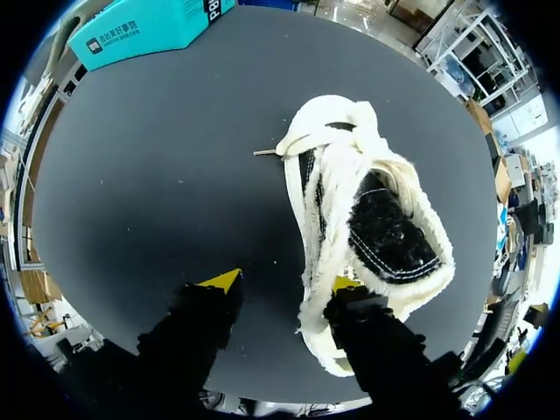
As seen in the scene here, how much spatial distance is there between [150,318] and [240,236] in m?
0.15

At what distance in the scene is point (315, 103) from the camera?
133 mm

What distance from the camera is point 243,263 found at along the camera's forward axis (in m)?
0.16

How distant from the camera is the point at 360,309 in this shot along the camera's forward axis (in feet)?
0.20

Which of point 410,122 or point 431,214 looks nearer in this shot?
point 431,214

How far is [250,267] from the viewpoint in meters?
0.16

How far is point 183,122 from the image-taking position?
0.17m

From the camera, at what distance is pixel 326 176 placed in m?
0.09

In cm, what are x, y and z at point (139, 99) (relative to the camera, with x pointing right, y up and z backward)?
(-19.9, 14.8, -16.8)

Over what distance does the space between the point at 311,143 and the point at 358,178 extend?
0.149 feet

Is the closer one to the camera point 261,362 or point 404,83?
point 261,362

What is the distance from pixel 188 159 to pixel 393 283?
0.19m

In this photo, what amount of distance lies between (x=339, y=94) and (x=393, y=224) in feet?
0.65

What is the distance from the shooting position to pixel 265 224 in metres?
0.16

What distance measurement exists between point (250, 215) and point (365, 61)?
314 millimetres

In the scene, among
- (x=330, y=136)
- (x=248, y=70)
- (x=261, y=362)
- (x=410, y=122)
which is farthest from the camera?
(x=410, y=122)

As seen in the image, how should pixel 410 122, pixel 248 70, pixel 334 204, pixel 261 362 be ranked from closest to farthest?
pixel 334 204 → pixel 261 362 → pixel 248 70 → pixel 410 122

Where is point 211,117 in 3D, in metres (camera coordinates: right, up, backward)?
(-0.076, 0.095, -0.174)

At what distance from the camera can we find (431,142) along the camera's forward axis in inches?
8.30

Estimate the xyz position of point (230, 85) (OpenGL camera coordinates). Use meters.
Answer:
(-0.062, 0.144, -0.183)

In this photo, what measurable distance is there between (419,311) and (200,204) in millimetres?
301

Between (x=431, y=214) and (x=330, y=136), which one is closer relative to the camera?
(x=431, y=214)

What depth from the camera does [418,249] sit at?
2.40 inches
